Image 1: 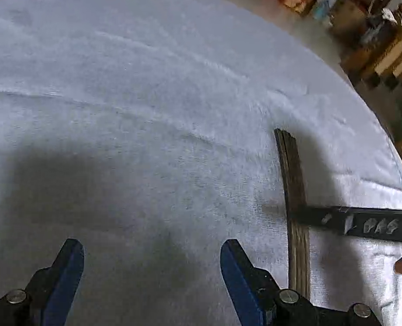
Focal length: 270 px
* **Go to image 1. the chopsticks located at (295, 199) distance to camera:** 0.255 meters
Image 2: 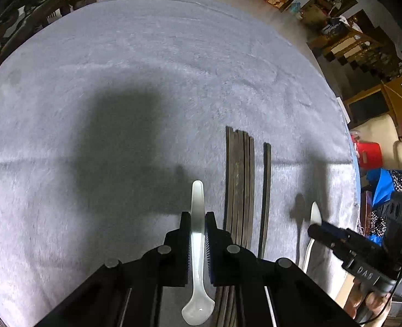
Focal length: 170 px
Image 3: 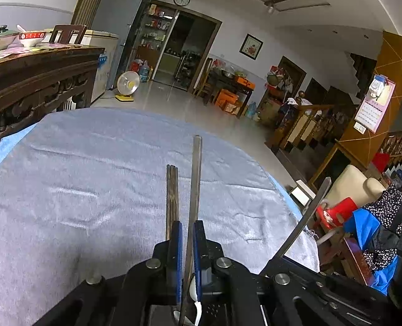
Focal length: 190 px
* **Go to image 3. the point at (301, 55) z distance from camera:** 4.088 meters
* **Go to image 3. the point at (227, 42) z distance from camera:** 3.899 meters
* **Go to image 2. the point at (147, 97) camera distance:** 0.158 meters
